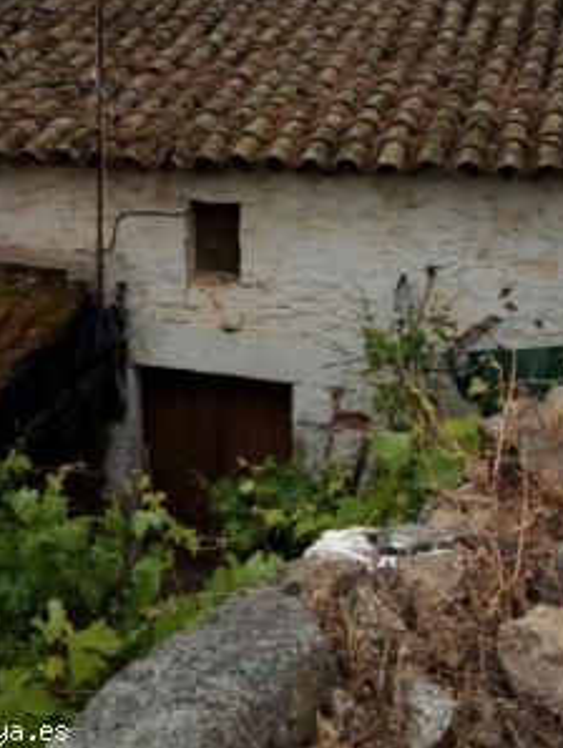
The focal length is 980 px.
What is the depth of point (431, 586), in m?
1.941
